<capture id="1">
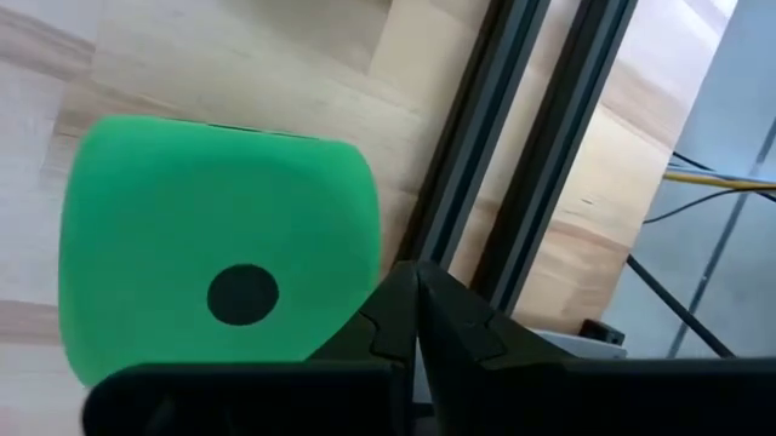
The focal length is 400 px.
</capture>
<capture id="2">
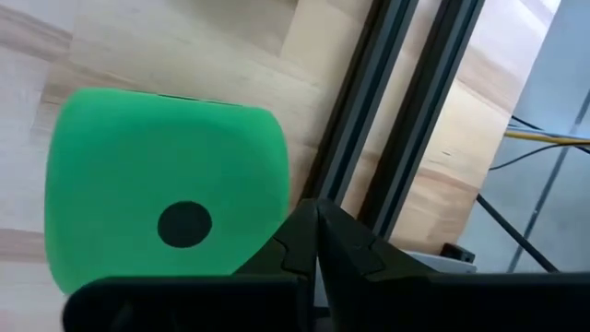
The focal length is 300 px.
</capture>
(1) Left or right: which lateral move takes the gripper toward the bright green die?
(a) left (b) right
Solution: a
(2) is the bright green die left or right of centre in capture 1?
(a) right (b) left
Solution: b
